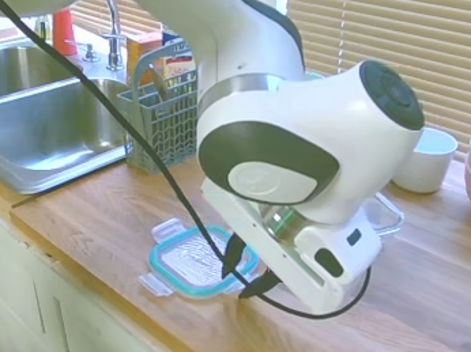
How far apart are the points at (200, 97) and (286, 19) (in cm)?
11.3
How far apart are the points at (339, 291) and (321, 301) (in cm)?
3.8
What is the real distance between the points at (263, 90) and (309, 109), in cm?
3.7
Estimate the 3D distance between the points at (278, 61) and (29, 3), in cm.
20.1
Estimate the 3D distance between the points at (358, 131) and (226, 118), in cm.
9.8
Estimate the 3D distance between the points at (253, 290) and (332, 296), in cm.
12.5
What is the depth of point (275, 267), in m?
0.564
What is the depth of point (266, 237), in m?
0.555
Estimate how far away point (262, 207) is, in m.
0.510
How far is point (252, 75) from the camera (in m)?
0.407
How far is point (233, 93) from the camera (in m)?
0.399
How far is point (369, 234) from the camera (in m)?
0.514
